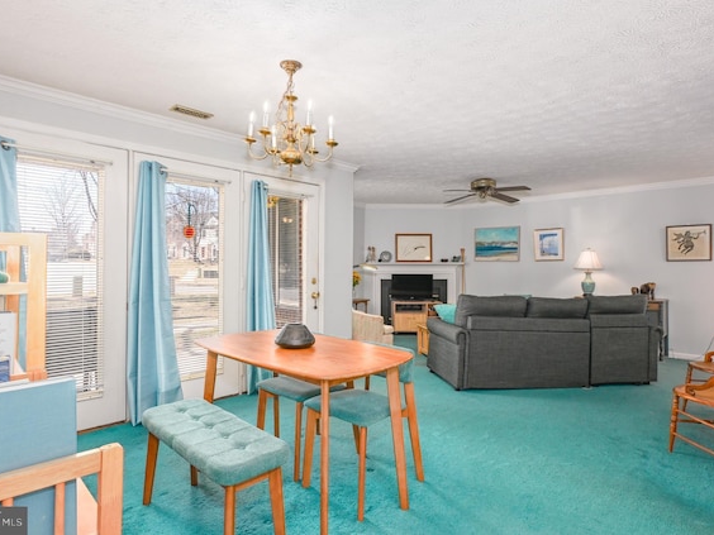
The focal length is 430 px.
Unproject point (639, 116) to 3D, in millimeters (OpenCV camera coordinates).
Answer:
(2254, -1202, 3481)

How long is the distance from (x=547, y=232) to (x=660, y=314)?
2012 mm

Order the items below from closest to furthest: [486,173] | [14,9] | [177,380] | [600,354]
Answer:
[14,9]
[177,380]
[600,354]
[486,173]

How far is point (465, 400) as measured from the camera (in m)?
4.05

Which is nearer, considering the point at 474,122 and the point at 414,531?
the point at 414,531

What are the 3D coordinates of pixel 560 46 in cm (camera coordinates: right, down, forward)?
(110, -120, 236)

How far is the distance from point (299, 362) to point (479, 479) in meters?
1.34

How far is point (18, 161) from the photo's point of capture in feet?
9.39

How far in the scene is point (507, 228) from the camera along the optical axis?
7.69 metres

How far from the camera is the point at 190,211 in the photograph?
376cm

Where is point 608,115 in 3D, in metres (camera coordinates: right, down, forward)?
(1.99, -1.21, 3.46)

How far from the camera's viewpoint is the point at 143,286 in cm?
334

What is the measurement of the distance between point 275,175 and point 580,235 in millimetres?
5020

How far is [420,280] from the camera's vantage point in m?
8.12

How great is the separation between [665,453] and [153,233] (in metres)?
4.02

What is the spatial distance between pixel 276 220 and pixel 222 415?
2.67 meters

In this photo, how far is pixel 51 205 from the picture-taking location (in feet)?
9.81

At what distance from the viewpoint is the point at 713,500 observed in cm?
236

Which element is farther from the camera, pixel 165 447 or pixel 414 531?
pixel 165 447

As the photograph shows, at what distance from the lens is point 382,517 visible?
2127 millimetres

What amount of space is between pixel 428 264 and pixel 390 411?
615 cm

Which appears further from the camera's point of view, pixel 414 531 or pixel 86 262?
pixel 86 262

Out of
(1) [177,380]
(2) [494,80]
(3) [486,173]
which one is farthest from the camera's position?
(3) [486,173]
